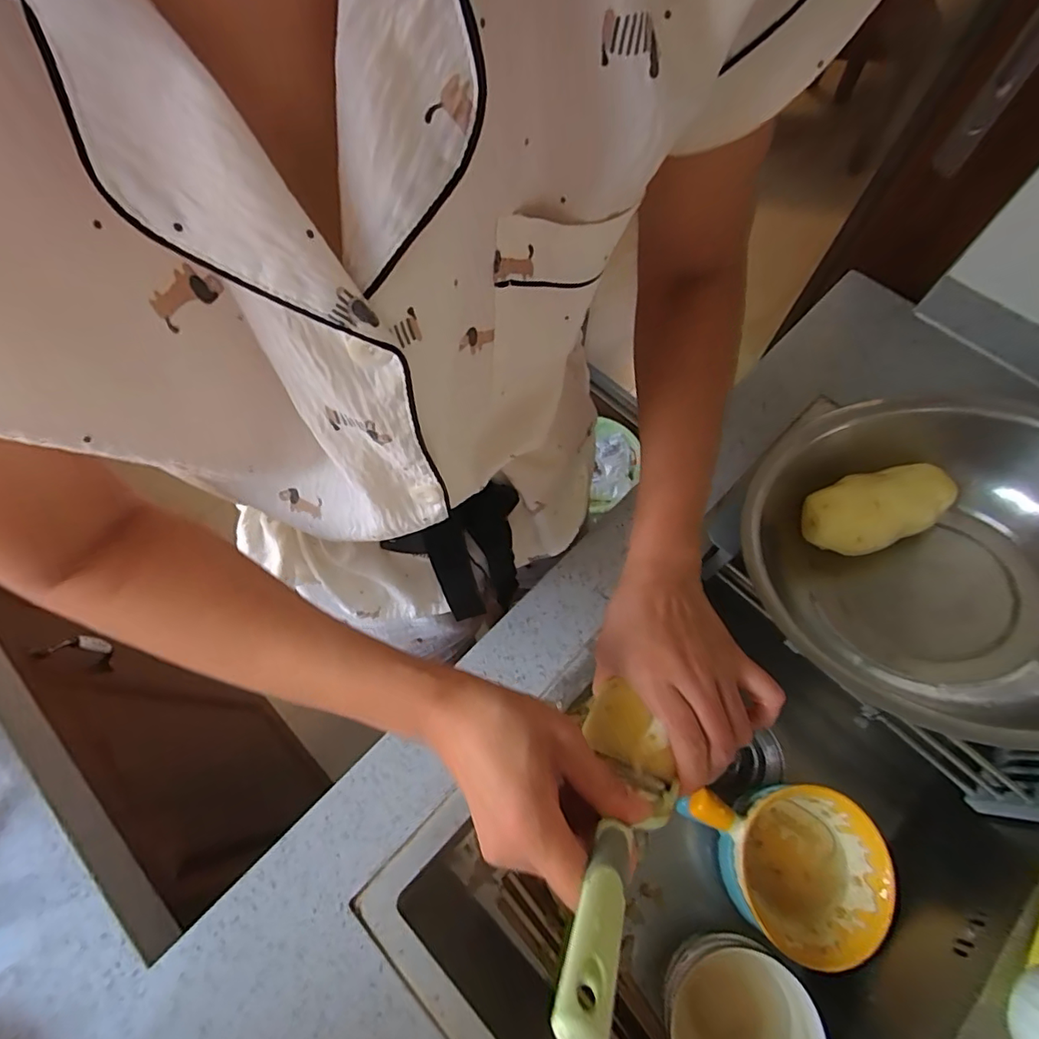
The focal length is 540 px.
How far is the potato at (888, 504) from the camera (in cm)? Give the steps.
Edge pixels: (800, 526), (958, 495)
Physical span ≈ 16.4 cm
Span in pixels = √((958 - 800)² + (526 - 495)²) = 161 px
Depth = focal length × physical span / span in pixels = 540 × 16.4 / 161 = 55.0 cm
